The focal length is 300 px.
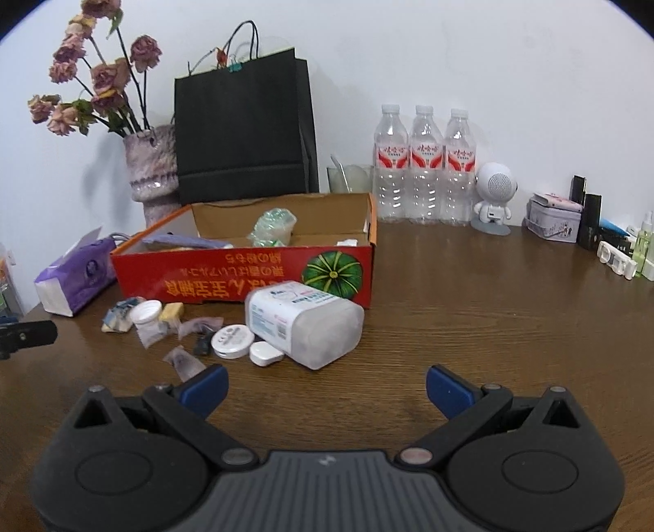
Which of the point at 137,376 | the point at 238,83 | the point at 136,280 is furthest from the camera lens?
the point at 238,83

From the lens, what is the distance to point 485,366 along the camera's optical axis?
22.9 centimetres

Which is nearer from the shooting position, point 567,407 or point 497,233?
point 567,407

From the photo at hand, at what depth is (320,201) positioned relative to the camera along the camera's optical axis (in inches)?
18.80

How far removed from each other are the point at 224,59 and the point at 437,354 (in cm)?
59.6

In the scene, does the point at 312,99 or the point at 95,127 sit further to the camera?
the point at 95,127

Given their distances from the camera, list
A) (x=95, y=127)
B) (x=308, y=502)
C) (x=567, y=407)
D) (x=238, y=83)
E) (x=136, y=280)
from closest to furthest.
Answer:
(x=308, y=502), (x=567, y=407), (x=136, y=280), (x=238, y=83), (x=95, y=127)

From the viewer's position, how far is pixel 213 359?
0.829ft

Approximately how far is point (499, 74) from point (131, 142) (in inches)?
29.03

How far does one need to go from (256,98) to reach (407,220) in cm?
35.9

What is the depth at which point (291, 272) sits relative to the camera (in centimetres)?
29.6

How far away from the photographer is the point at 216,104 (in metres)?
0.433

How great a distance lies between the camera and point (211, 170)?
0.490 m

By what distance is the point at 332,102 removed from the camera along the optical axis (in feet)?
1.635

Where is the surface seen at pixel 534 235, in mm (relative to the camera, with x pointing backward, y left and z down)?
(-500, -412, -118)

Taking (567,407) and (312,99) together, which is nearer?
(567,407)

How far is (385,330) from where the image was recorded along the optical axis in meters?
0.281

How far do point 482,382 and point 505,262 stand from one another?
10.21 inches

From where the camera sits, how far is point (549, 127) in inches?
16.95

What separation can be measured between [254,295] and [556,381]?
273 mm

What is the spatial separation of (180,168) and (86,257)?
247mm

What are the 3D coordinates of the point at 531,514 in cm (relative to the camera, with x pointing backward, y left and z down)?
(-3.3, -3.5, 3.7)

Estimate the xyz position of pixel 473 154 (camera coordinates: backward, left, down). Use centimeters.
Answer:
(-45.9, -26.1, -25.2)
